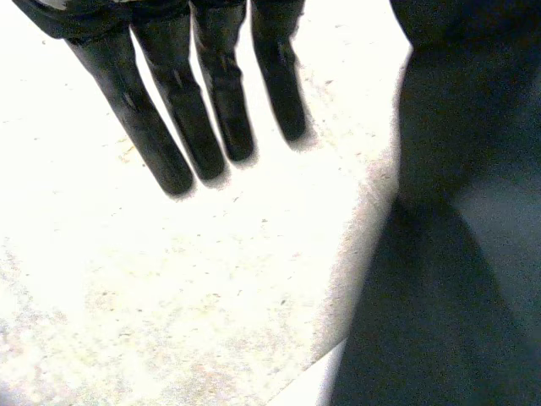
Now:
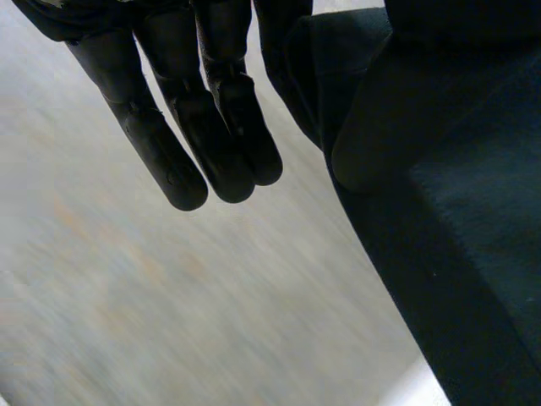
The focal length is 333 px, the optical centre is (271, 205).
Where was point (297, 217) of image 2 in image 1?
[257, 102]
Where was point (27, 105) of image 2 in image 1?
out of view
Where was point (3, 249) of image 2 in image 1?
out of view
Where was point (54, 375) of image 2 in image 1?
out of view
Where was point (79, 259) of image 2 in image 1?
out of view
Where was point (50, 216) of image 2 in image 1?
out of view
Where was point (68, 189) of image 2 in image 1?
out of view
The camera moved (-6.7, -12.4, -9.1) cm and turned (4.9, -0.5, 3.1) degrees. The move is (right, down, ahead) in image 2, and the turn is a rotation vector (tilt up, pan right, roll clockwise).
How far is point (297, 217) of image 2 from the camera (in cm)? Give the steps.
In image 1: (257, 102)
Lens distortion: small
Corrected for the turn = (257, 102) rotated by (-4.9, 0.5, -3.1) degrees = (256, 133)
Parallax in y = 133 - 217 = -84 px
Pixels from centre = 133 - 205 = -72 px
Depth = (focal length * move down - pixels from centre * move ahead) / parallax = (333 * (-12.4) - (-72) * (-9.1)) / (-84) = (-4129.2 - 655.2) / (-84) = -4784.4 / (-84) = 57.0 cm
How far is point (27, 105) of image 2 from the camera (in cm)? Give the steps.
In image 1: out of view, so can't triangulate
Depth by eye: about 53.1 cm
